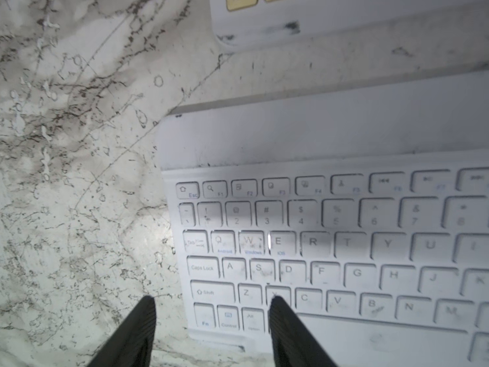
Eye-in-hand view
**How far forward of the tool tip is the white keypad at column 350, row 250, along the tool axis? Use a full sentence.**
Projected onto the approach axis, the distance from the fingertips to the white keypad at column 350, row 250 comes to 31 mm.

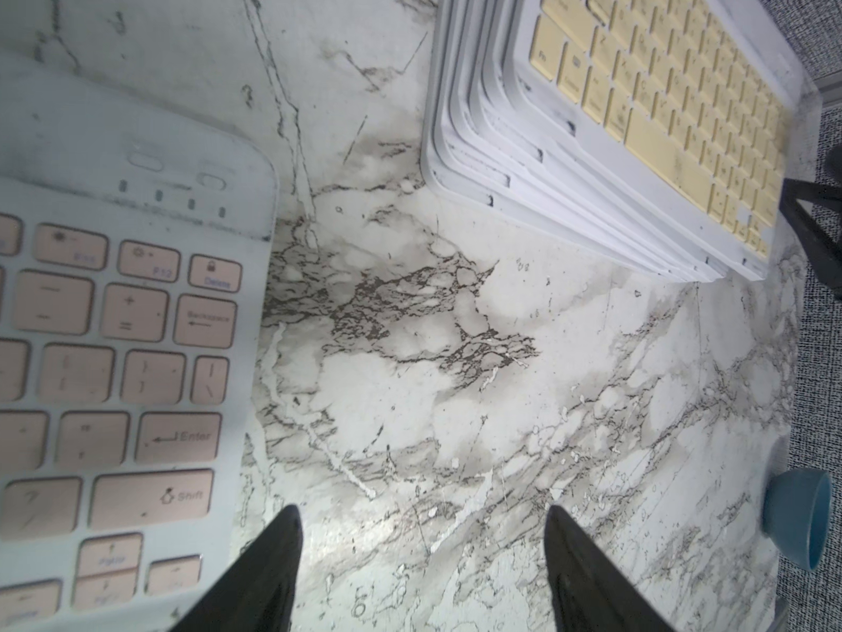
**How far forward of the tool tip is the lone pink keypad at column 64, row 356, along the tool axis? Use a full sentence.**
Projected onto the approach axis, the distance from the fingertips to the lone pink keypad at column 64, row 356 comes to 16 mm.

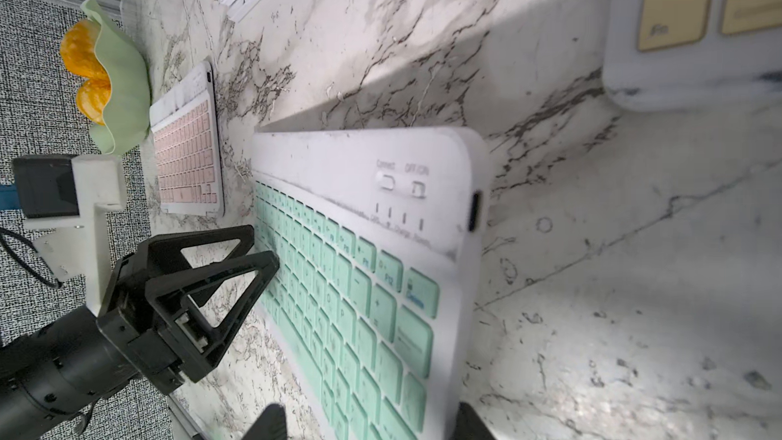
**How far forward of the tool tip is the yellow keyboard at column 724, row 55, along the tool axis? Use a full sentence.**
Projected onto the approach axis, the distance from the fingertips to the yellow keyboard at column 724, row 55 comes to 36 mm.

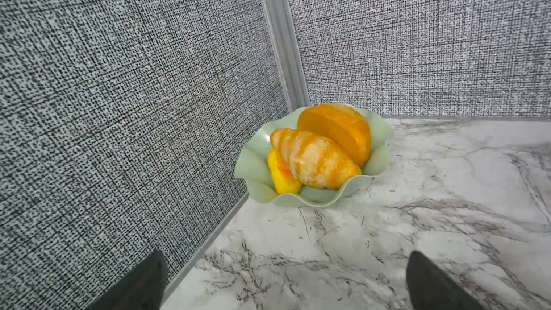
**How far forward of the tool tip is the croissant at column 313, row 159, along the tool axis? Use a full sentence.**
Projected onto the approach axis, the distance from the fingertips to the croissant at column 313, row 159 comes to 183 mm.

